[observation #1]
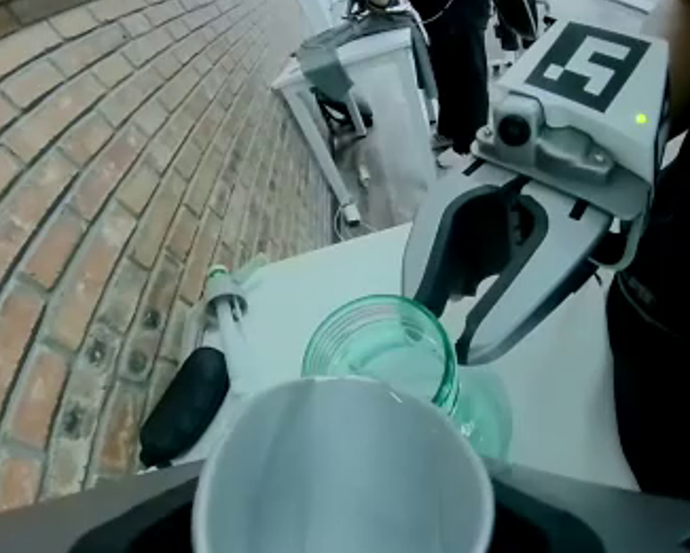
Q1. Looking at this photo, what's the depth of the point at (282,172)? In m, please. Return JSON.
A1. {"value_m": 1.16}

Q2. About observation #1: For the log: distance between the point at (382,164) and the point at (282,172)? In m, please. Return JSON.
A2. {"value_m": 0.95}

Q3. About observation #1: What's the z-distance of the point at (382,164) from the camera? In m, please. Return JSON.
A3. {"value_m": 1.93}

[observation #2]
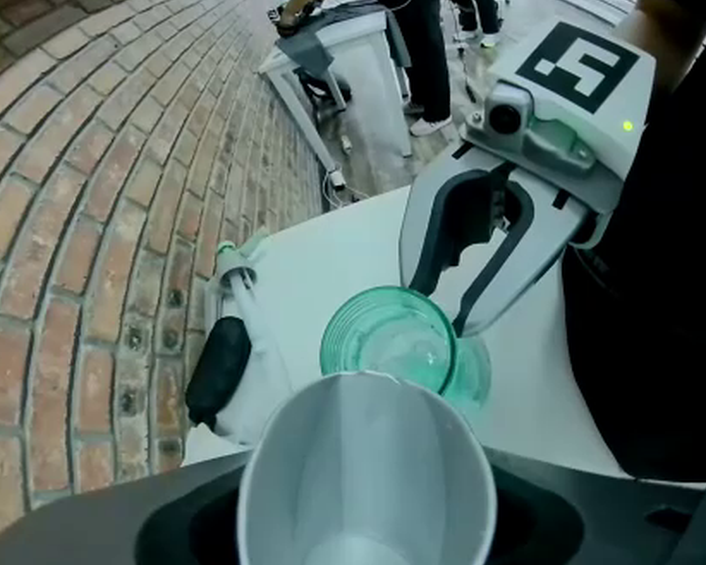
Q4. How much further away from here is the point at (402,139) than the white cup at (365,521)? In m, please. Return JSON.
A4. {"value_m": 1.36}

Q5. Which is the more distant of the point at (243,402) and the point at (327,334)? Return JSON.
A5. {"value": "point at (243,402)"}

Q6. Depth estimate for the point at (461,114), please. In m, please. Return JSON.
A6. {"value_m": 1.56}

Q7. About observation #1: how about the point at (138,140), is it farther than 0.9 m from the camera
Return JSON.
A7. {"value": false}

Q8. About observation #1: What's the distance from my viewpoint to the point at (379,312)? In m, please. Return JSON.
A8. {"value_m": 0.14}

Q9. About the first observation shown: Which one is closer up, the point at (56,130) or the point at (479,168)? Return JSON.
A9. {"value": "point at (479,168)"}

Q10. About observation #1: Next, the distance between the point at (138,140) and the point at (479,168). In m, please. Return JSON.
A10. {"value_m": 0.59}

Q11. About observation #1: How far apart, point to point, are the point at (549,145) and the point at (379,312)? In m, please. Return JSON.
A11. {"value_m": 0.12}

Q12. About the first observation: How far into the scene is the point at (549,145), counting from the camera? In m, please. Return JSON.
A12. {"value_m": 0.15}

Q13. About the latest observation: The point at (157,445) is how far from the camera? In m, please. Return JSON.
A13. {"value_m": 0.28}

